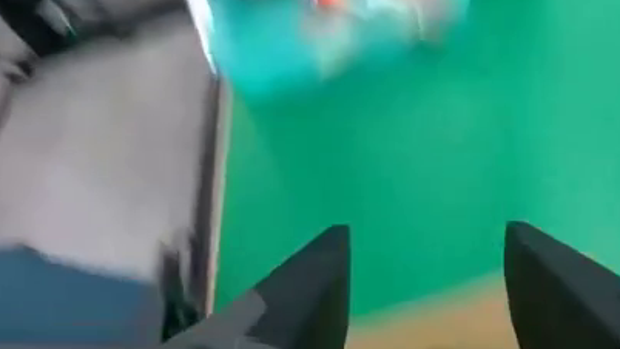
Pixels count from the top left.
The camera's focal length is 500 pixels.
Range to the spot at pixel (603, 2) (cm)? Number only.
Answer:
42.7
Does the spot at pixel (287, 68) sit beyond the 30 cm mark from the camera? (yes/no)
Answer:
yes
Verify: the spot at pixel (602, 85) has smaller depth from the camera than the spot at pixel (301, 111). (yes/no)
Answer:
yes
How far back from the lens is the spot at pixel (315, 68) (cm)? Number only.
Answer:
50.8
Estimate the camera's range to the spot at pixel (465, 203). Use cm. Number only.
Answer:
36.8
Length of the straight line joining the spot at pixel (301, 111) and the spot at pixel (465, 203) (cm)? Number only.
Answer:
19.6
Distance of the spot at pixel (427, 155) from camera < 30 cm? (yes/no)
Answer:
no
